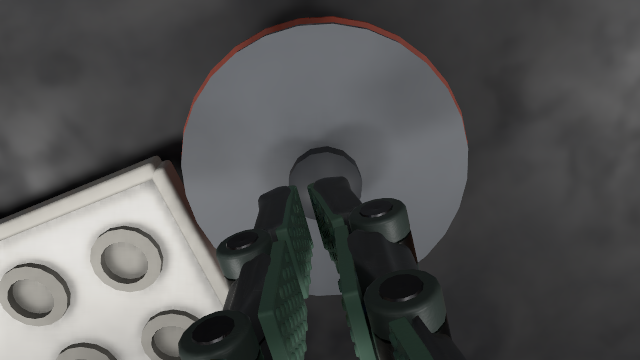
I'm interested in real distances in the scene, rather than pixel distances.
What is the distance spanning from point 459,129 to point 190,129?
4.45 inches

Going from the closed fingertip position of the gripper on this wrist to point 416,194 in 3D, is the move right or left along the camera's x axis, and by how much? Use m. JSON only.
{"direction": "right", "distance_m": 0.042}

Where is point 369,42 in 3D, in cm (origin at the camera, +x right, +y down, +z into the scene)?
(2.0, -5.5, 21.7)

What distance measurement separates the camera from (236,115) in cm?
22.5

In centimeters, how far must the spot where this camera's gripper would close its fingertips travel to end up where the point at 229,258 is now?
3.5

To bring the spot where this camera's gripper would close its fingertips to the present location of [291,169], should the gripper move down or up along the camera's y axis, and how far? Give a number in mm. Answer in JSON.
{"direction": "up", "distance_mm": 22}

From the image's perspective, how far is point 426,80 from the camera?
0.223m

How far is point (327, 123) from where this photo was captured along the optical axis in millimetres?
225

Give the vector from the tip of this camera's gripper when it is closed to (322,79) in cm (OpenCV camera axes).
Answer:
(0.2, -5.8, 4.9)

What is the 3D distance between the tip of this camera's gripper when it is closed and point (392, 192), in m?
0.073

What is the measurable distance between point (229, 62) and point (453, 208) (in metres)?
0.115

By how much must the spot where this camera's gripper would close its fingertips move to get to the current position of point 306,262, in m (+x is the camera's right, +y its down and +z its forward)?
(-0.004, 0.008, 0.001)

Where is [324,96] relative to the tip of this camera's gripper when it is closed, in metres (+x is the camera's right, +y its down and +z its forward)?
(0.003, -0.052, 0.051)

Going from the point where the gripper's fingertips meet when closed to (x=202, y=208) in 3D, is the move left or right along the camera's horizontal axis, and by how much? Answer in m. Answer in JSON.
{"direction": "left", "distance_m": 0.051}

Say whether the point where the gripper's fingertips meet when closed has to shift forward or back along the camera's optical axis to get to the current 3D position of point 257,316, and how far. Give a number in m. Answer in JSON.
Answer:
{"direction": "back", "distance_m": 0.044}

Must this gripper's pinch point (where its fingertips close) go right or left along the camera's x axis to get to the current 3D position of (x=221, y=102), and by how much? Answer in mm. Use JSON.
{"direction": "left", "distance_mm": 40}

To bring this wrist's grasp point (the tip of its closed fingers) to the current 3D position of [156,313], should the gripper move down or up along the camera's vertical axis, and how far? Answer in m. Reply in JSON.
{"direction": "down", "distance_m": 0.053}

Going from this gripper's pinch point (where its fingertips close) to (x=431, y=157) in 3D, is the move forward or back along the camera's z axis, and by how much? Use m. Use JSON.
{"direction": "forward", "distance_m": 0.060}

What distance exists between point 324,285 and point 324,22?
118 mm

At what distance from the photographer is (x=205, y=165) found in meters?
0.234
